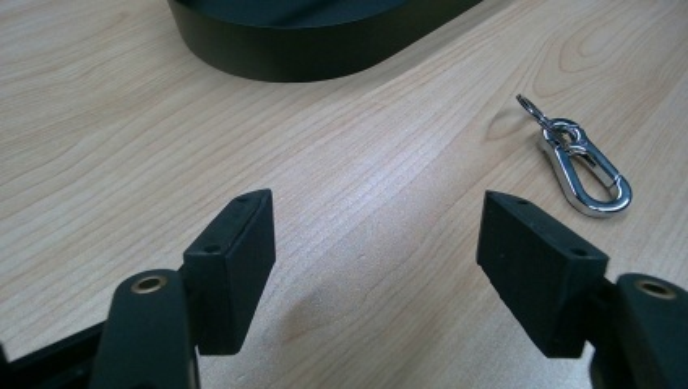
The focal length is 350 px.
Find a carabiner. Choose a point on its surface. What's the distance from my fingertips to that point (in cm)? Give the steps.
Where the fingertips would meet: pixel (374, 218), depth ≈ 11.4 cm
Carabiner: pixel (565, 141), depth ≈ 15.4 cm
Ahead = object depth − fingertip depth = 15.4 − 11.4 = 4.0 cm
Right of the fingertips ≈ 8.8 cm
Down from the fingertips ≈ -3.1 cm
Straight-line distance = √(ahead² + right² + down²) = √(4.0² + 8.8² + (-3.1)²) = 10.2 cm
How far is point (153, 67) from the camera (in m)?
0.192
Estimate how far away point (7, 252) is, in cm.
13.0
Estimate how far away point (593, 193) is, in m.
0.146
